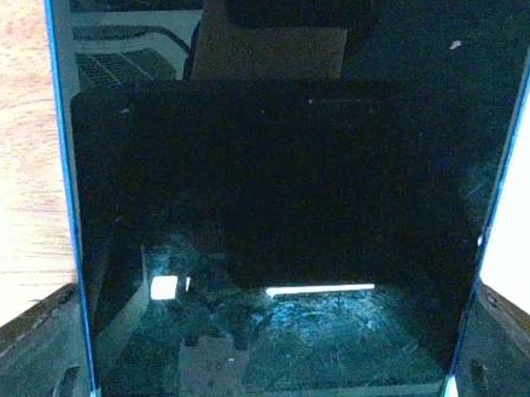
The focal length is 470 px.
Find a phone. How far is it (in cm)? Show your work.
Pixel: (295, 40)
Edges: (62, 146), (510, 146)
Size in the image = 510 − 62 = 448 px
True size ≈ 7.6 cm
Distance = focal length × true size / size in the image = 470 × 7.6 / 448 = 8.0 cm
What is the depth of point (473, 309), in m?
0.08
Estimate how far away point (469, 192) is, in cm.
8.3
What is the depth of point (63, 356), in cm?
7.3
